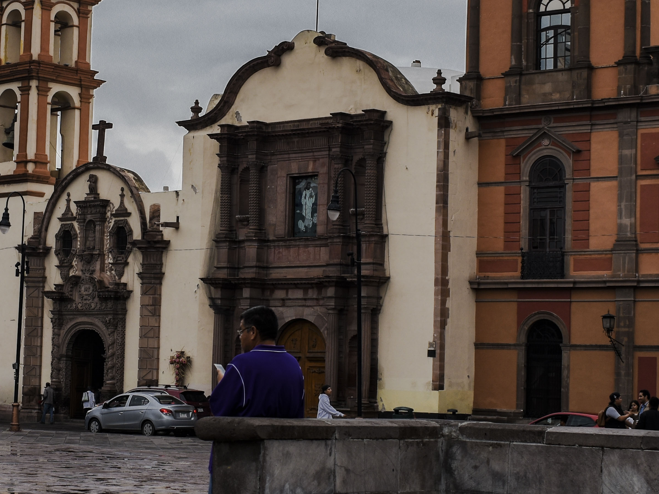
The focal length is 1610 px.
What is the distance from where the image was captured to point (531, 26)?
138ft

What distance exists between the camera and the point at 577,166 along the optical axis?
4075 cm

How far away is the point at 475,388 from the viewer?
4241cm

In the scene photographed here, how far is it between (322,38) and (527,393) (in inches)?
443

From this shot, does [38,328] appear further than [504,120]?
Yes

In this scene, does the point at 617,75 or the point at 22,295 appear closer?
the point at 617,75

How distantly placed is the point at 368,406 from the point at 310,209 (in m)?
5.88

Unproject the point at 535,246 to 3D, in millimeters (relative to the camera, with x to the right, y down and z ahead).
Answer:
(5179, -12, 41575)

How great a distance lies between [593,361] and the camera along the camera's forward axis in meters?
40.2

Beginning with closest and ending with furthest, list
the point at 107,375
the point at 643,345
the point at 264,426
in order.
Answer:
the point at 264,426 → the point at 643,345 → the point at 107,375

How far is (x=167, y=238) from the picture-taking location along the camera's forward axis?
4816cm

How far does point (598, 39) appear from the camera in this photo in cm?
4101

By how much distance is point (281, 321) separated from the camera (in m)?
42.4

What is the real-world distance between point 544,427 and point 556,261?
30.2m

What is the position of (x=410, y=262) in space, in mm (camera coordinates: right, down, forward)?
(2104, 413, 42629)

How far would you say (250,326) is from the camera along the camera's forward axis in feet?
33.2

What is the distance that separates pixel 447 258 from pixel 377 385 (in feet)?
13.2

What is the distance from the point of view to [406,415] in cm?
4071

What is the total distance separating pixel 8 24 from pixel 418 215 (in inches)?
769

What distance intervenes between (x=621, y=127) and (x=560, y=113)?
5.55ft

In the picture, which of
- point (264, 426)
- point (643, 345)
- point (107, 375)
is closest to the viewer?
point (264, 426)

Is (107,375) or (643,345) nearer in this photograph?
(643,345)

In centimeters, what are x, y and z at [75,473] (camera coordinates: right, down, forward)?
(-399, 359, 2524)
